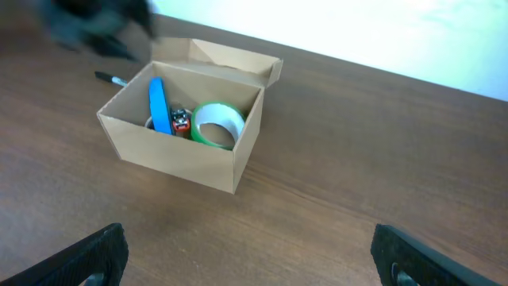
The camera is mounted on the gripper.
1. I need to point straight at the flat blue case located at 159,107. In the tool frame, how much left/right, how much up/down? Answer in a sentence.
The in-plane displacement from the gripper axis to the flat blue case located at 159,107 amounts to 5.5 in left and 1.6 in down.
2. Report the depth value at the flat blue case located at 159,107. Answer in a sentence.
Seen from the camera, the flat blue case located at 159,107 lies at a depth of 15.0 in.
